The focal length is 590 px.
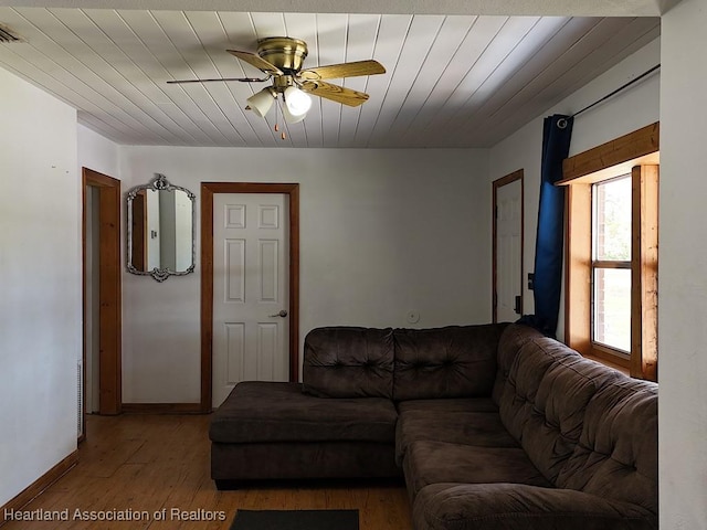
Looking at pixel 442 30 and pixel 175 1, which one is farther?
pixel 442 30

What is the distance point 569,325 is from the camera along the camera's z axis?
135 inches

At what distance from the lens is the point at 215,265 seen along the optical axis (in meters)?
5.18

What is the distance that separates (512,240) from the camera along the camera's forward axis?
4559 mm

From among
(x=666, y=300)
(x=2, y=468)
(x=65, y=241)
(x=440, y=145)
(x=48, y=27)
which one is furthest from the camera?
(x=440, y=145)

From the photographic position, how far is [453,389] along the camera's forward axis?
3922 mm

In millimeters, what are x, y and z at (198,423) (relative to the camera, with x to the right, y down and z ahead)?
(-1270, 1297, 4844)

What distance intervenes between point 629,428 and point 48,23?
267cm

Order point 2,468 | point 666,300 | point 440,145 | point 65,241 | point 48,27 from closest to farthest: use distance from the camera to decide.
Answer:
point 666,300, point 48,27, point 2,468, point 65,241, point 440,145

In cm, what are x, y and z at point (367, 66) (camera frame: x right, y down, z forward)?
(6, -80, 239)

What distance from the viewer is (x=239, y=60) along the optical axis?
2787 mm

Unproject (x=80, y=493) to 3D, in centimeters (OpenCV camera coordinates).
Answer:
(-159, 133, 345)

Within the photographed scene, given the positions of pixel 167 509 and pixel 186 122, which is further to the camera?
pixel 186 122

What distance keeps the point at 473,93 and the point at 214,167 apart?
100 inches

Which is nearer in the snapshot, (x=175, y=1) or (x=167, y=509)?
(x=175, y=1)

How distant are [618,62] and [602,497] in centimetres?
196

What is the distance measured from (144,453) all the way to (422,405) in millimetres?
1990

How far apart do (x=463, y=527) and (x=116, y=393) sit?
3952mm

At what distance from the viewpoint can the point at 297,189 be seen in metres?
5.16

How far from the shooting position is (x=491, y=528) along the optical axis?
185 centimetres

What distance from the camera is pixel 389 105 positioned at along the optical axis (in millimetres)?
3689

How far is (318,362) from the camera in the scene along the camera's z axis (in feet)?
13.0

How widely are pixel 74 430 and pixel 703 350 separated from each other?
3768 millimetres
